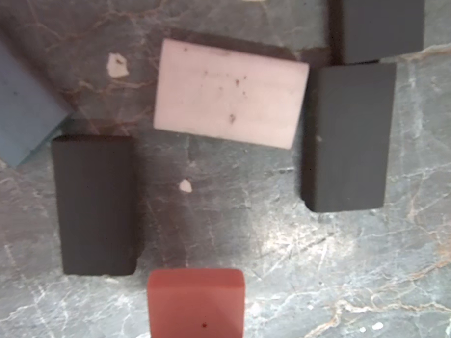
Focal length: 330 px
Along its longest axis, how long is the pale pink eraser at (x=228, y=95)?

roughly 4.4 centimeters

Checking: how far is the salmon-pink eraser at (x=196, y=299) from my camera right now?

roughly 8.6 centimeters

